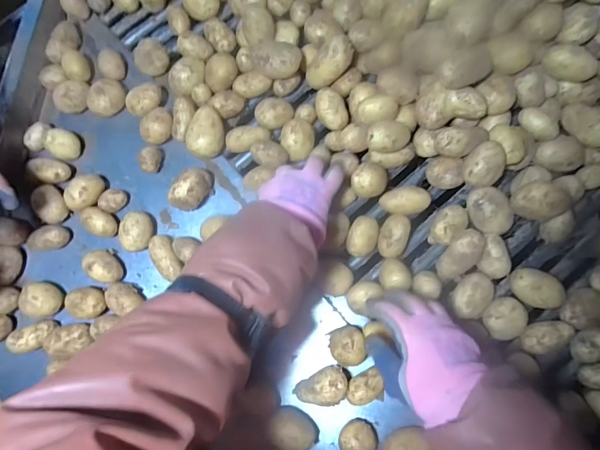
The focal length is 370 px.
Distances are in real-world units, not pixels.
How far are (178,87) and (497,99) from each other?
431 mm

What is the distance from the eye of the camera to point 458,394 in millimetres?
319

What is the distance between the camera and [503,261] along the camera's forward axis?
46.6 cm

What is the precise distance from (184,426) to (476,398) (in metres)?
0.216

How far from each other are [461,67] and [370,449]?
45.6 centimetres

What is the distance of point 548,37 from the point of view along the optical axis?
0.452 m

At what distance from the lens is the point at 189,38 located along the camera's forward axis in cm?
54.8

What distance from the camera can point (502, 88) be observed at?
46.0 cm

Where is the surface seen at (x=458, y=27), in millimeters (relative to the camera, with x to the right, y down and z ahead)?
(177, -220, 416)

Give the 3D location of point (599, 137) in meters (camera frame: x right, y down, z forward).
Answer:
(0.371, -0.109, 0.461)

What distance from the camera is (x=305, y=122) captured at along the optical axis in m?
0.517

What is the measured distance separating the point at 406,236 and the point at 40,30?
62.1cm

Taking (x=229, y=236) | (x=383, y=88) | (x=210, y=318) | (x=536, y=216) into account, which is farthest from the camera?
(x=383, y=88)

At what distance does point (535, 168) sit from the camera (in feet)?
1.566

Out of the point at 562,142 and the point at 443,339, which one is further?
the point at 562,142

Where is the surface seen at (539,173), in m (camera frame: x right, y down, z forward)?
(0.305, -0.066, 0.474)

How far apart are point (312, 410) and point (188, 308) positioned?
0.277 m

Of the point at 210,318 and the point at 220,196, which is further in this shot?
the point at 220,196

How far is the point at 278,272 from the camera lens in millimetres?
327

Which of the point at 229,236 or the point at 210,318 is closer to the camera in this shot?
the point at 210,318

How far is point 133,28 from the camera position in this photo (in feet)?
2.002

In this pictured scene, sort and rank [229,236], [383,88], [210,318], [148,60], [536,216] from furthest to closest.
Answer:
1. [148,60]
2. [383,88]
3. [536,216]
4. [229,236]
5. [210,318]

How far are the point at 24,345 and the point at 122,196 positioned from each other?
22.6 centimetres
